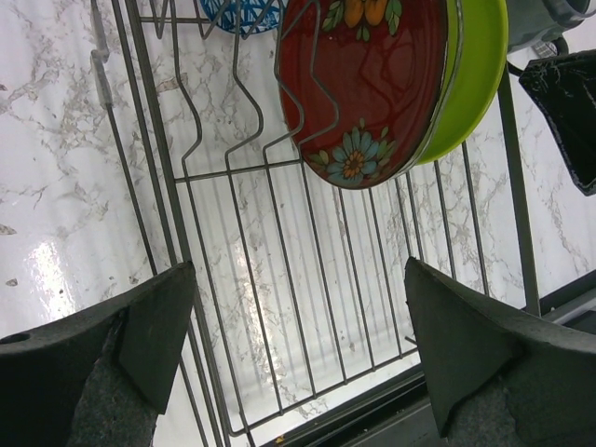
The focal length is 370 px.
tool tip to the blue patterned bowl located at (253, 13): 8.4 inches
left/right shift for the dark grey mug: Right: 8.6 inches
nearer jaws the red plate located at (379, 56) vs the lime-green dish located at (482, 60): The red plate
end effector to the dark grey mug axial: 10.8 inches
